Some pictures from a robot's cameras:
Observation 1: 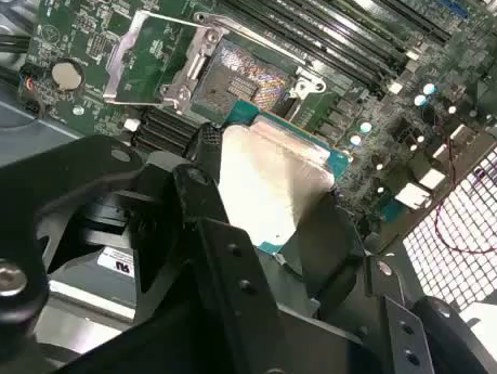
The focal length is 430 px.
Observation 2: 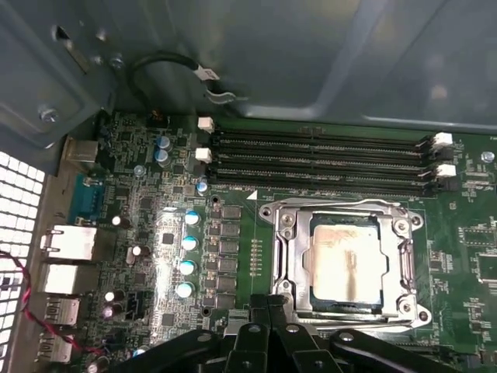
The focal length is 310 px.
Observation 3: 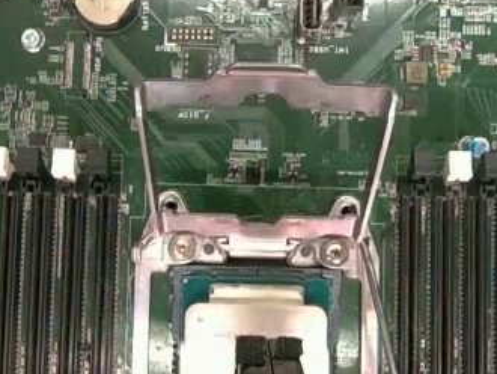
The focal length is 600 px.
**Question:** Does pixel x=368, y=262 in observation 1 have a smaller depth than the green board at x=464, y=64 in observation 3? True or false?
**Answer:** true

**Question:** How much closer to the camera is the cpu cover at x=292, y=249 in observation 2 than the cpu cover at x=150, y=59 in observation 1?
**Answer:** 11.8 centimetres

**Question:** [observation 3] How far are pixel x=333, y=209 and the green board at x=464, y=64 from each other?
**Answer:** 6.3 centimetres

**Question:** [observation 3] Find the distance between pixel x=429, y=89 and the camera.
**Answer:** 19.0 centimetres

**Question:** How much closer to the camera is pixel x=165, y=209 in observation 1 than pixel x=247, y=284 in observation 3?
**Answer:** 7.7 centimetres

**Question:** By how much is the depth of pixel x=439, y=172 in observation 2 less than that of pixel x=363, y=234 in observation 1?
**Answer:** 17.6 centimetres

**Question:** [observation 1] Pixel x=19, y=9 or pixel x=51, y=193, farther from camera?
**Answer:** pixel x=19, y=9

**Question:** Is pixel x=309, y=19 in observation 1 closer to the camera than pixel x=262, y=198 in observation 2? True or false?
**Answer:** false

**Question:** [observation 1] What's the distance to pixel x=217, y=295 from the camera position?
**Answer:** 7.3 centimetres

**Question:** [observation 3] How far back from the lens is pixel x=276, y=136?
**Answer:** 18.9 centimetres

